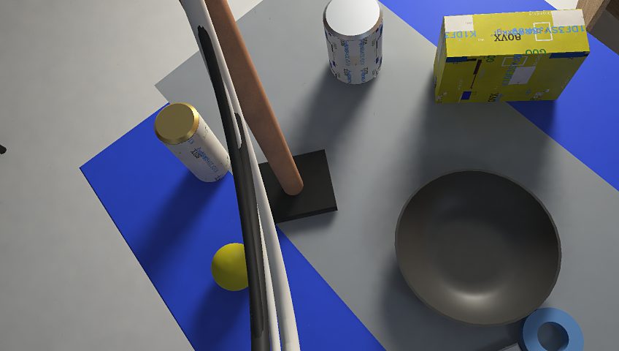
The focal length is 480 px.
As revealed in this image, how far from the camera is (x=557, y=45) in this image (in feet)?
1.777

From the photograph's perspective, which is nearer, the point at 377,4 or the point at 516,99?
the point at 377,4

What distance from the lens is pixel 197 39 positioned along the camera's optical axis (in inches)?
11.00

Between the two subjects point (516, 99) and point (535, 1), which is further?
point (535, 1)

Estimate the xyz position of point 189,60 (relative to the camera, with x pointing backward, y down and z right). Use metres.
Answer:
(-0.733, -0.175, -0.182)

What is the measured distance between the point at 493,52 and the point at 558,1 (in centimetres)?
137.1

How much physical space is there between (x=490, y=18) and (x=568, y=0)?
1.358 metres

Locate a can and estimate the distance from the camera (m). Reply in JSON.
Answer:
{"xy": [354, 39], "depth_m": 0.581}

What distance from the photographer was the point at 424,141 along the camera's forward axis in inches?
25.13

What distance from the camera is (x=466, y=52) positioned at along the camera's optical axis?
0.553m

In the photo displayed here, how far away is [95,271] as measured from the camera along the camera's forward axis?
5.047 feet

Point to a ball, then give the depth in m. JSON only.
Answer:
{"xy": [230, 267], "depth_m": 0.555}

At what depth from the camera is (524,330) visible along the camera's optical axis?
20.72 inches

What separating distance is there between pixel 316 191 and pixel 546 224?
27.2 cm

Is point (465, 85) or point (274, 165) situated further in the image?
point (465, 85)

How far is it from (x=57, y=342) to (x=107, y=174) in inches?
41.73

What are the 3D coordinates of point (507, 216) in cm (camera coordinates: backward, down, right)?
(-58.0, 5.0, 23.8)

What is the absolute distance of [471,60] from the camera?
1.828 ft

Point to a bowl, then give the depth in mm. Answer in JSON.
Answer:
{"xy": [478, 247], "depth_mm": 578}

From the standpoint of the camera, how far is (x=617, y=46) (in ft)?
5.179
